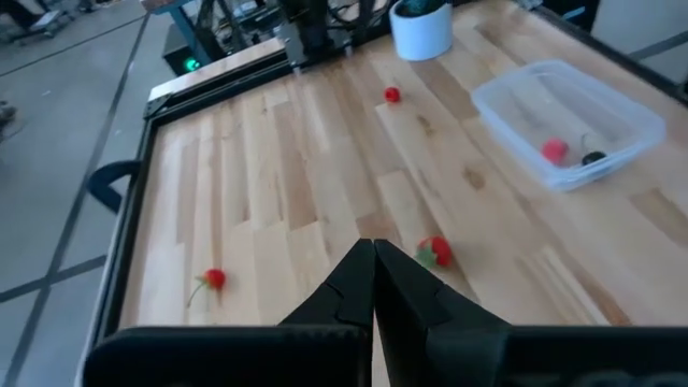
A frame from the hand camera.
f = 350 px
gap between jaw tips and the strawberry @ (x=433, y=254)? Roughly is fine.
259 mm.
